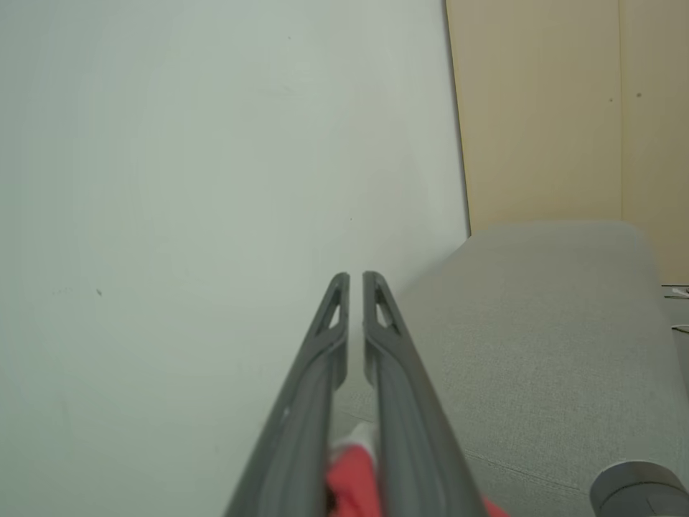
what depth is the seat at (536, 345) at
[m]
0.554
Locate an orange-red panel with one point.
Can't see any orange-red panel
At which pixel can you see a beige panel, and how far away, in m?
(608, 108), 1.074 m
